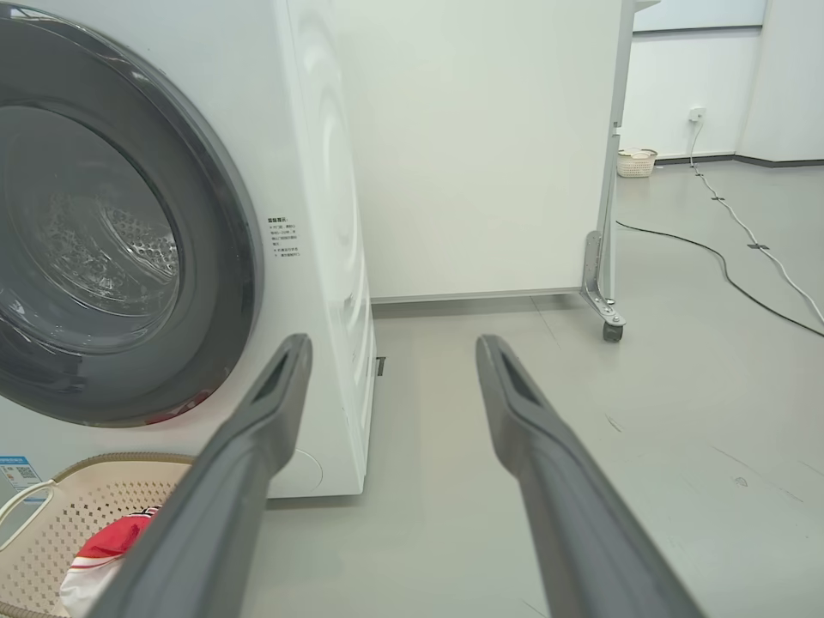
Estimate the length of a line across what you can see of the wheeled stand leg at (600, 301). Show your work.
Actual size ~ 25.9 cm
Opposite edges: (585, 245), (612, 341)
Size in pixels = sqrt((612 - 585)**2 + (341 - 245)**2) = 100 px
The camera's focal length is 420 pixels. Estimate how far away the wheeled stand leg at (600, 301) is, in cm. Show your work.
Depth = focal length * actual size / size in pixels = 420 * 25.9 / 100 = 108.8 cm
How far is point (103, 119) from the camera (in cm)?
39.5
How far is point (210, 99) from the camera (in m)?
0.404
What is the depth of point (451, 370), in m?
1.035
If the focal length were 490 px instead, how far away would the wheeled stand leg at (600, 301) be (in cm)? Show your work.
Depth = focal length * actual size / size in pixels = 490 * 25.9 / 100 = 126.9 cm
